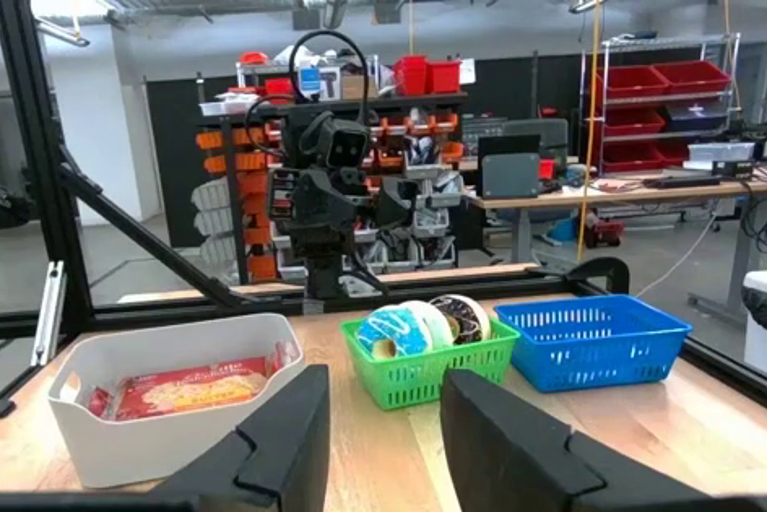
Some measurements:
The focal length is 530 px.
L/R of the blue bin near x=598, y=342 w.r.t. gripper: right
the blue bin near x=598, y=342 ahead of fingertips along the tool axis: 33 centimeters
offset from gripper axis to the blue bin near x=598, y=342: 23 centimeters right / 15 centimeters down
